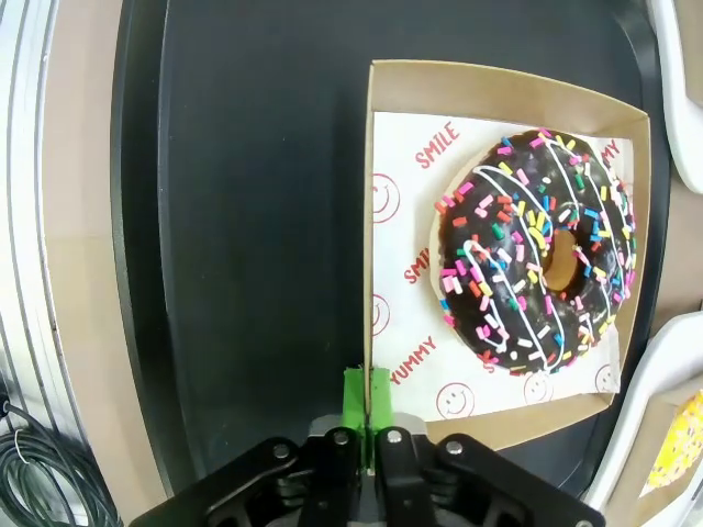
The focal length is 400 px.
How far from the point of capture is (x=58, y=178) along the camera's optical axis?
0.123 m

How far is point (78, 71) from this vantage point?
0.114 m

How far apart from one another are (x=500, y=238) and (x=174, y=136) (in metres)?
0.116

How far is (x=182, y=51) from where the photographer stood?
0.394 ft

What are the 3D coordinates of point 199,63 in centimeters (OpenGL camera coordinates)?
(-5.2, 7.6, -12.3)

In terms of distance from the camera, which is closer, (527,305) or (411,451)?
(411,451)

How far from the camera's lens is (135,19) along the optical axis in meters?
0.106

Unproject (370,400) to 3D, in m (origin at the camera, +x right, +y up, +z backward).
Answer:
(0.008, -0.038, -0.118)

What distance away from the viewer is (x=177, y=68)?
0.399ft

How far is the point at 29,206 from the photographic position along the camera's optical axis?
24.2cm

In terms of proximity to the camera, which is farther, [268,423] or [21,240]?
[21,240]

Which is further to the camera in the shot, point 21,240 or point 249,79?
point 21,240

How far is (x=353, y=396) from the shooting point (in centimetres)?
12.1

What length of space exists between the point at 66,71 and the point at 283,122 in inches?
3.60

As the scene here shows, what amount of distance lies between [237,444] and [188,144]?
4.81 inches

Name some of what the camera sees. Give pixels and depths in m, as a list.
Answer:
- cardboard holder (379, 82): 0.113 m

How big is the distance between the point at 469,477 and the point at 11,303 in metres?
0.359

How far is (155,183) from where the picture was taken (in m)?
0.130
